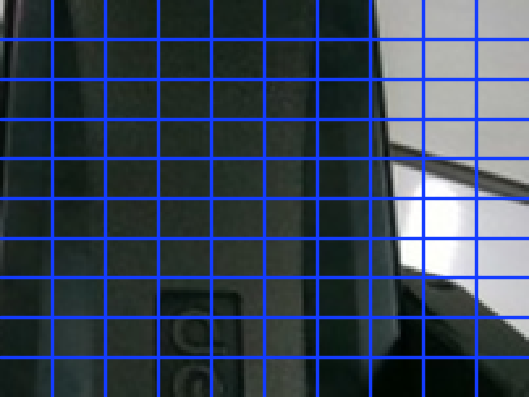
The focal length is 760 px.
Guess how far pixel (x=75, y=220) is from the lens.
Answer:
8.1 centimeters.
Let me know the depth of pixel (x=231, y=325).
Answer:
8.0 centimeters.
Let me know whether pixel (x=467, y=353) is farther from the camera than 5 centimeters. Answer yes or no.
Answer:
Yes.
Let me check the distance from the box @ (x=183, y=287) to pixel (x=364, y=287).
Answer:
2.0 centimeters.
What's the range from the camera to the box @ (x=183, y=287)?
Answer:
8.1 centimeters.
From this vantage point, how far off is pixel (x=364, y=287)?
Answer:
8.6 centimeters.
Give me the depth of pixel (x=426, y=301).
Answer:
8.9 centimeters.
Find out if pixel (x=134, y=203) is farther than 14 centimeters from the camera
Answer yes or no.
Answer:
No.
